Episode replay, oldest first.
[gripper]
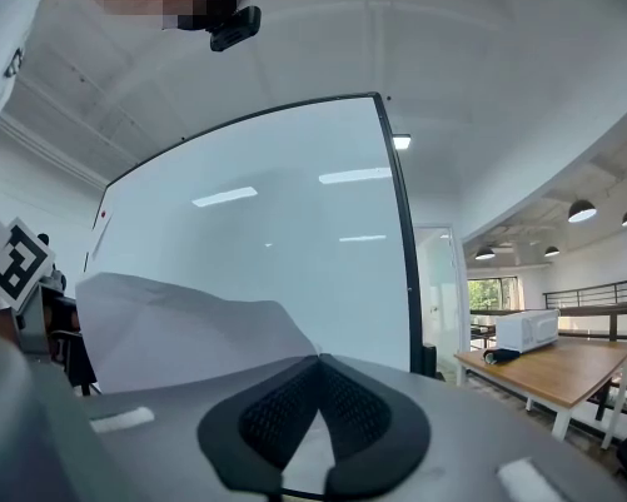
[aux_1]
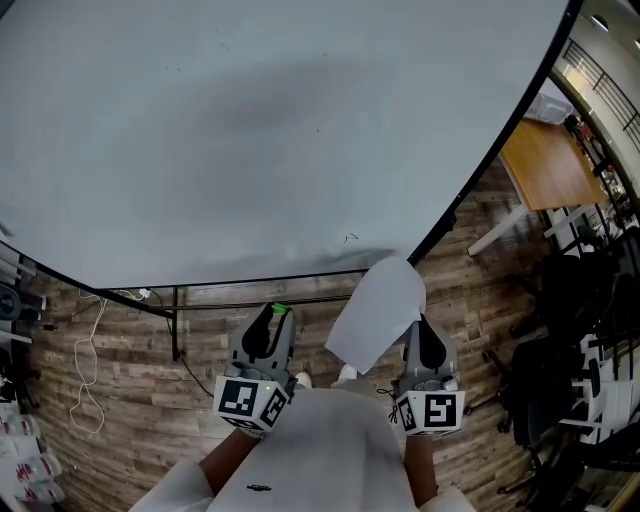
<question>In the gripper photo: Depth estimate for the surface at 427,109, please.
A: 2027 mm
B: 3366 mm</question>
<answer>A</answer>
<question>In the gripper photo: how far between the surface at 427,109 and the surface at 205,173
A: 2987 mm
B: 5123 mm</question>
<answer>A</answer>
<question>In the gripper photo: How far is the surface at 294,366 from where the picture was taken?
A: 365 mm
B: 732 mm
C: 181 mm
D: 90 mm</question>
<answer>D</answer>
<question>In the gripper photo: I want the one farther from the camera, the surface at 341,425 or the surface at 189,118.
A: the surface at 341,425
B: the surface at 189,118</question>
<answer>B</answer>
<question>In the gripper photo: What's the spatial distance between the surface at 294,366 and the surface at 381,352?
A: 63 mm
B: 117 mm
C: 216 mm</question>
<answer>C</answer>
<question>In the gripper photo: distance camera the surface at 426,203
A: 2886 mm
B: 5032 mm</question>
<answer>A</answer>
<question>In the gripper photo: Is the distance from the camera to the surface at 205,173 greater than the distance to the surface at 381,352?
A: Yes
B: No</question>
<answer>A</answer>
